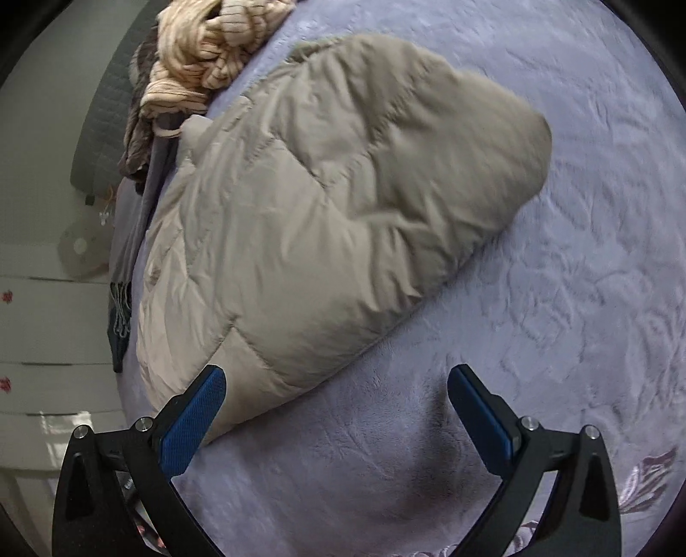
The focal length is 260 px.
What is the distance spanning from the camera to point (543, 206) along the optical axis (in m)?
0.091

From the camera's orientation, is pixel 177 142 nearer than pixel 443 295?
No

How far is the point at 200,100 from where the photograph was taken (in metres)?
0.375

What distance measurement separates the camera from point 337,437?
0.152 m

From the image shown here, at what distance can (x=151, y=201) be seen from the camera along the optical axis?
1.710 feet

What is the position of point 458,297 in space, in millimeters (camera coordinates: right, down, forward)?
(60, 3, 119)

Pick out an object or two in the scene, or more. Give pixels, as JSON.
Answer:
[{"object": "bedspread", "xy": [578, 279]}]

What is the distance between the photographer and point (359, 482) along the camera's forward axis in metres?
0.137

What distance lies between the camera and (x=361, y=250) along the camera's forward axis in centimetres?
11.5

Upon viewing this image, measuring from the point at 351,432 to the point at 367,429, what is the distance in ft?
0.040

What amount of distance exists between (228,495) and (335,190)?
0.386 meters

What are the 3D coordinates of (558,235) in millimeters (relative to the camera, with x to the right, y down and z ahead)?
(102, -26, 87)

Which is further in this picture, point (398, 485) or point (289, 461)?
point (289, 461)

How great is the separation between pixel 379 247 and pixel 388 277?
0.014m

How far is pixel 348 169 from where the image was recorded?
0.122m

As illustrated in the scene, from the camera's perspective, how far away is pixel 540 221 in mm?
93

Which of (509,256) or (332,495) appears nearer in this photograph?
(509,256)

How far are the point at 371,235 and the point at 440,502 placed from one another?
0.500ft
